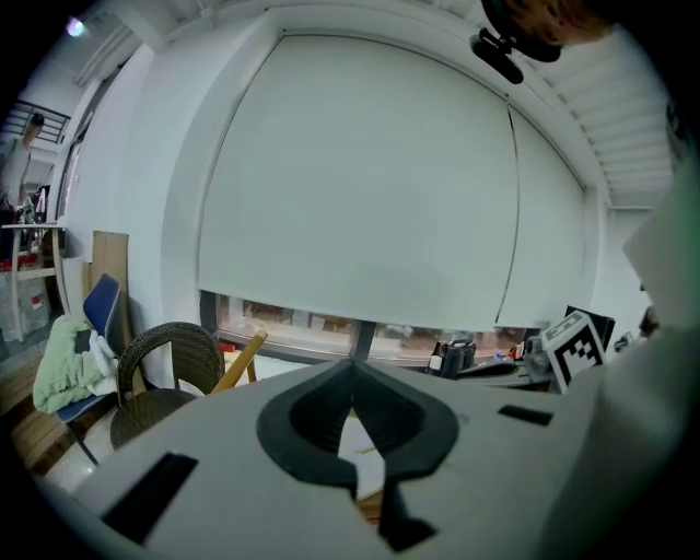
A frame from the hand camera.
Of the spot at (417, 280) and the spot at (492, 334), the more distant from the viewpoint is the spot at (492, 334).
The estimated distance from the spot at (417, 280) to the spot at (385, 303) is 0.188 m.
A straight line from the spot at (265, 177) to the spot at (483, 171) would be 1.162 m long.
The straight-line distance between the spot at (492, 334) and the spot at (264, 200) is 2.024 m.
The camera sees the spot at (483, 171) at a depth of 0.689 m.
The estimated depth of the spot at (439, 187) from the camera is 0.690 m.
